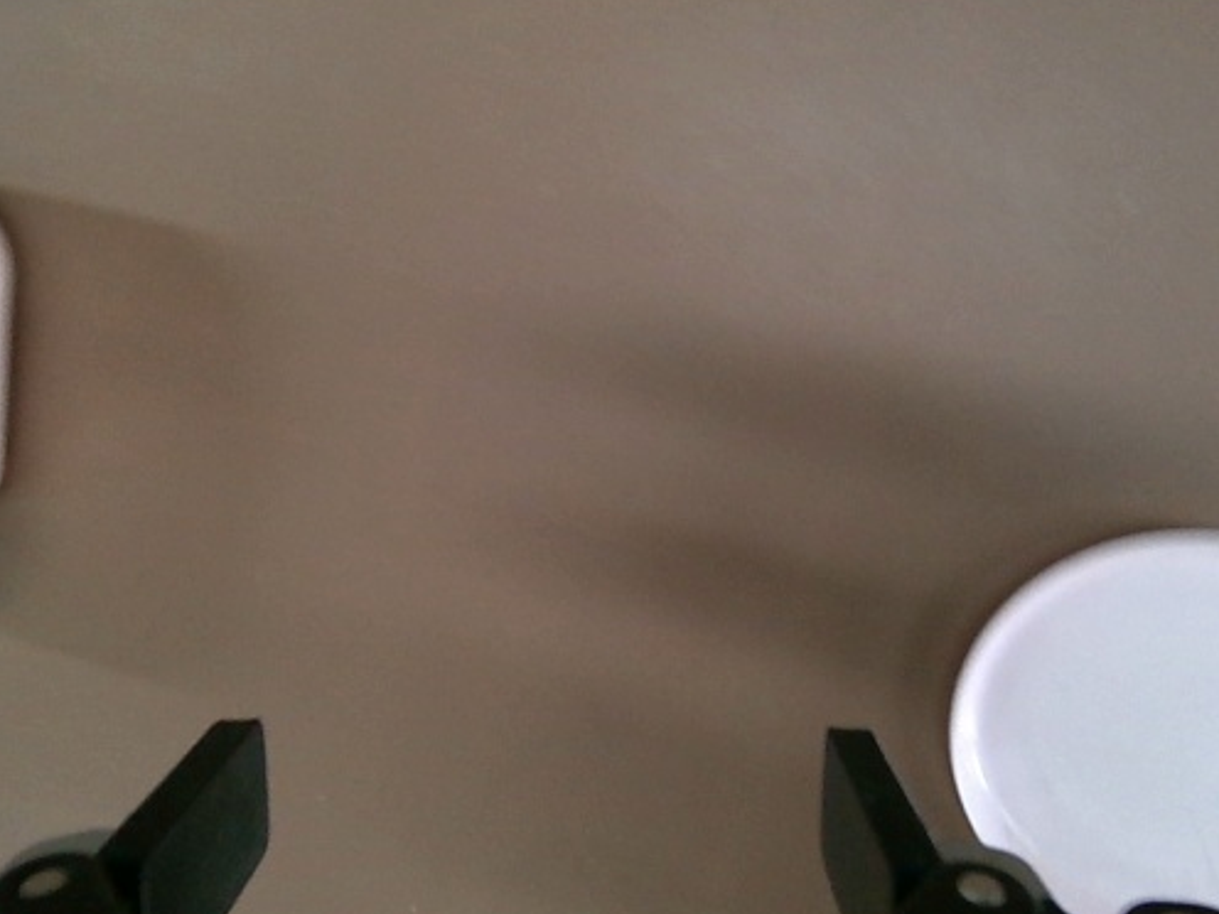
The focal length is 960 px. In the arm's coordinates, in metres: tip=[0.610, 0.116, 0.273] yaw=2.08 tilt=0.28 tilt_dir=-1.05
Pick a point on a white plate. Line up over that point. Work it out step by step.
White plate: at (1175, 726)
Where the gripper would land: (756, 464)
Gap right in the picture ~ 0.177 m
Gap up in the picture ~ -0.107 m
Picture right, in the arm's axes = (cos(yaw), sin(yaw)) = (cos(2.08), sin(2.08)) = (-0.487, 0.873)
Picture up, in the arm's axes = (-sin(yaw), cos(yaw)) = (-0.873, -0.487)
Move = gap right * picture right + gap up * picture up = 0.177 * (-0.487, 0.873) + (-0.107) * (-0.873, -0.487) = (0.007, 0.207) m
New position = tip + move = (0.610, 0.116) + (0.007, 0.207) = (0.617, 0.323) m
Distance to move = sqrt(0.007**2 + 0.207**2) = 0.207 m
Already lined up (within 0.02 m)? 0.207 >= 0.02, so no
